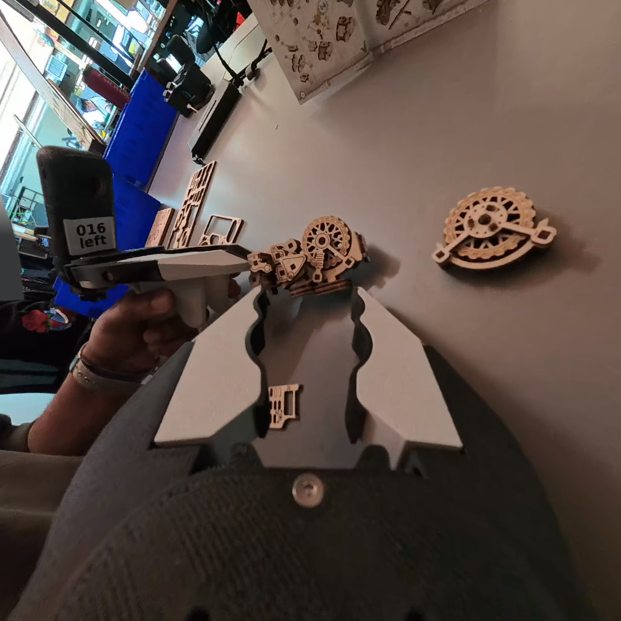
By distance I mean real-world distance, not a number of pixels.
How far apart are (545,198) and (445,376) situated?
10.4 centimetres

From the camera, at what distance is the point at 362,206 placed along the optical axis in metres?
0.190

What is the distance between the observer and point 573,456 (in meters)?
0.092

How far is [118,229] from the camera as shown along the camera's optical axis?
534 mm

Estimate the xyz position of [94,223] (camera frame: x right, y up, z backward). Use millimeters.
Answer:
(-187, 76, -226)

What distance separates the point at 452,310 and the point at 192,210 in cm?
43.8

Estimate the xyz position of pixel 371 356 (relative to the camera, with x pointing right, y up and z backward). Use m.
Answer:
(0.020, -0.015, -0.087)

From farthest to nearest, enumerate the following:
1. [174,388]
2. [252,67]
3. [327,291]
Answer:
[252,67] → [327,291] → [174,388]

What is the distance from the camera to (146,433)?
0.064 metres

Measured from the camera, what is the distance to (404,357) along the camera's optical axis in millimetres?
86

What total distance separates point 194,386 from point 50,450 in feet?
1.104

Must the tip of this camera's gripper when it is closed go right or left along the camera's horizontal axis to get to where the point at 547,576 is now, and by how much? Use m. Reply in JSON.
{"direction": "right", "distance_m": 0.039}

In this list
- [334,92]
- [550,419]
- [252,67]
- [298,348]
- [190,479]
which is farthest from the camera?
[252,67]

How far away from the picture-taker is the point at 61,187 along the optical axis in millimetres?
198

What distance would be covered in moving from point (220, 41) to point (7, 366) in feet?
9.324

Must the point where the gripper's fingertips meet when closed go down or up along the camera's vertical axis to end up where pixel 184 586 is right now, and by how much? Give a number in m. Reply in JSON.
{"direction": "down", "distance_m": 0.056}

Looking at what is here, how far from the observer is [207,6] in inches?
69.52

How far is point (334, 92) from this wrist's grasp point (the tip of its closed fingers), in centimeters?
22.5

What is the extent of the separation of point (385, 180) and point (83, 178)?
0.773 feet

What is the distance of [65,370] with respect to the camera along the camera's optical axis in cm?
101.0

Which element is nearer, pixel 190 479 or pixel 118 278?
pixel 190 479

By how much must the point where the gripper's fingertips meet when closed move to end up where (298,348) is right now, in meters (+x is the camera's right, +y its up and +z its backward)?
(-0.009, -0.043, -0.040)

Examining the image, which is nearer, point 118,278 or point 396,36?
point 118,278

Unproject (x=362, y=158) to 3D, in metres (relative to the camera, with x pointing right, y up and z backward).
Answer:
(0.041, 0.118, -0.203)

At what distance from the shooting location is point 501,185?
0.132 metres

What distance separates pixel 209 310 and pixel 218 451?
252mm

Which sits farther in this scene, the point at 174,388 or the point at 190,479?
the point at 174,388
